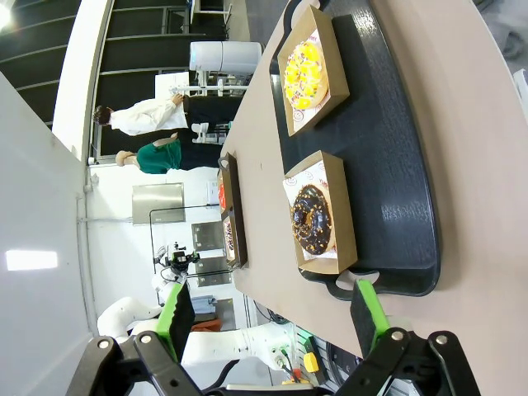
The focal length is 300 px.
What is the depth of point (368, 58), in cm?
28.2
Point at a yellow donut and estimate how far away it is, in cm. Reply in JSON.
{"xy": [305, 73], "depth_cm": 35.4}
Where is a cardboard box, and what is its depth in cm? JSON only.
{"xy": [314, 20], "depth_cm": 32.1}
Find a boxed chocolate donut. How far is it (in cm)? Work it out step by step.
Location: (316, 190)
Edge pixels: (310, 156), (330, 273)
Size in pixels = √((330 − 310)² + (273 − 156)²) = 119 px
Actual size ≈ 14.5 cm
Depth = focal length × actual size / size in pixels = 300 × 14.5 / 119 = 36.6 cm
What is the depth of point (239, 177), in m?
0.93
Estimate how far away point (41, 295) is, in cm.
221.4
